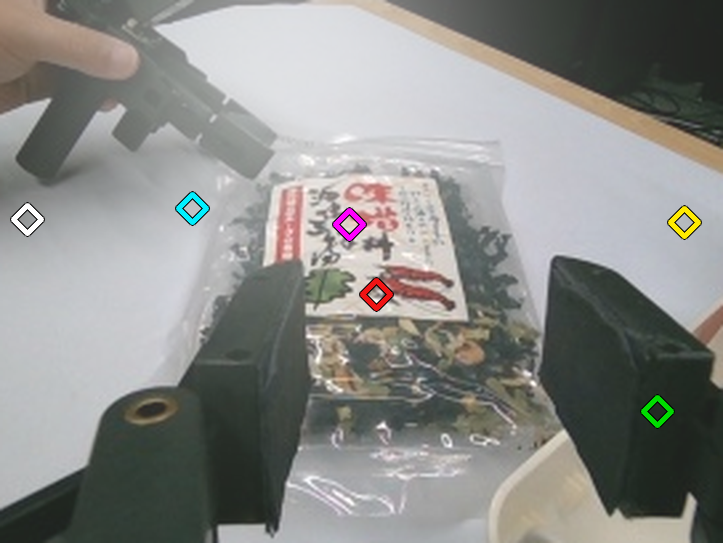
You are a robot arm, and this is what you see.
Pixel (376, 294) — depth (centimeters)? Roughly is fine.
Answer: 27
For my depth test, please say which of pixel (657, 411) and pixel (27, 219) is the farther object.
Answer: pixel (27, 219)
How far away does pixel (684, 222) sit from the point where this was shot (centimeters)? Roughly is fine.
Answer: 36
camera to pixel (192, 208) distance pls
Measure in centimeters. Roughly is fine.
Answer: 36
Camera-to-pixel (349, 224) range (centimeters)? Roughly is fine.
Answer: 32
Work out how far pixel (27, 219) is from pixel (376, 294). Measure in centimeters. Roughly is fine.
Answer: 23
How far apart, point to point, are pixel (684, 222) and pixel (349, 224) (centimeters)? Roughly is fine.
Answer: 22
